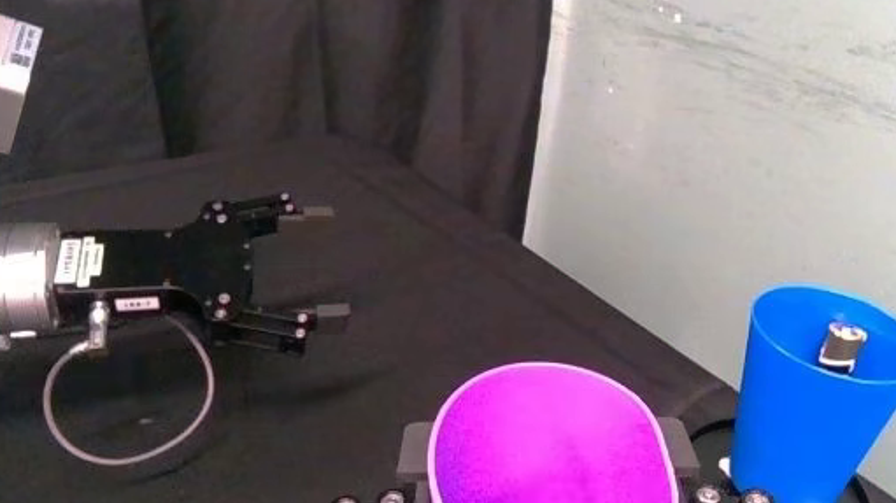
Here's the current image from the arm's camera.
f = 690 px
the blue cup at <810, 423> measured length: 94 millimetres
est. distance the blue cup at <810, 423> to the purple cup at <549, 467>: 136 millimetres
depth to the purple cup at <549, 467>: 167 millimetres
